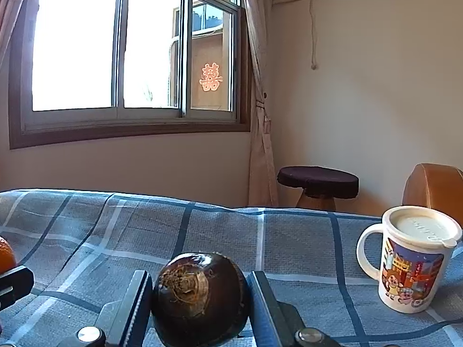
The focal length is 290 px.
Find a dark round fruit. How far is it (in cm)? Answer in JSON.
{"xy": [199, 296], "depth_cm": 10.5}
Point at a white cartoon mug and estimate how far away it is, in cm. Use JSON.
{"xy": [421, 239], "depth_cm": 21.9}
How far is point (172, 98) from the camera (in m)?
1.825
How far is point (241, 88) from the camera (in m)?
2.196
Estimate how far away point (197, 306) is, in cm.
10.4
